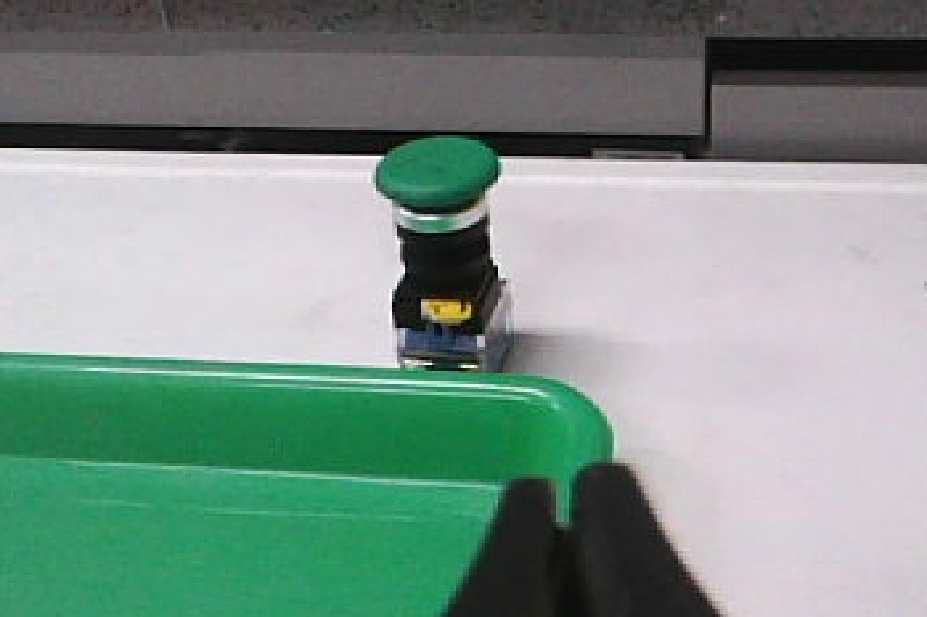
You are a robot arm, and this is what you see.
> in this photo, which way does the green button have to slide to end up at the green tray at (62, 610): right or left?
left
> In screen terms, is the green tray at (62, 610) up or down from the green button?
down
